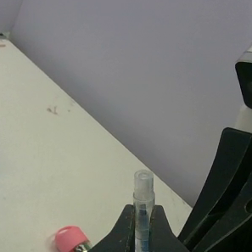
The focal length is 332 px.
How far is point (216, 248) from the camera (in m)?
0.19
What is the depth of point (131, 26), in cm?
75.5
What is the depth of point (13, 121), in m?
0.64
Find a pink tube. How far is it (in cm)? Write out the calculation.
Location: (72, 242)
Opposite edges: (59, 251), (83, 233)
Apparent span = sqrt((83 - 59)^2 + (251 - 233)^2) = 30 px
Real span: about 4.3 cm
Depth = focal length * real span / apparent span = 332 * 4.3 / 30 = 47.6 cm
